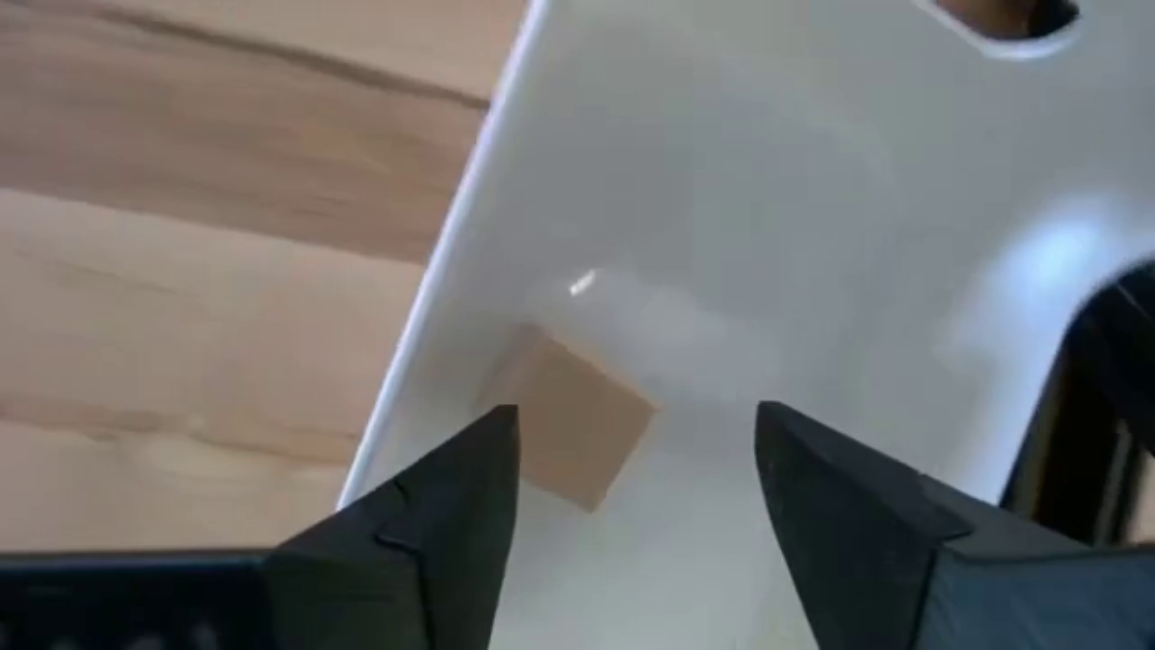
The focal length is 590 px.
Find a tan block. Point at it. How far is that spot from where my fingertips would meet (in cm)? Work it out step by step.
Where the fingertips would meet: pixel (646, 425), depth: about 10.9 cm
Tan block: pixel (583, 414), depth: about 16.1 cm
Forward = object depth - fingertip depth = 16.1 - 10.9 = 5.2 cm
Right of the fingertips: about -1.2 cm
Down from the fingertips: about 0.6 cm
Straight-line distance = sqrt(forward^2 + right^2 + down^2) = sqrt(5.2^2 + (-1.2)^2 + 0.6^2) = 5.4 cm
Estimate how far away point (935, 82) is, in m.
0.19
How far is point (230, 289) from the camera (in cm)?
13.6
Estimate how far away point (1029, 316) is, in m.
0.19
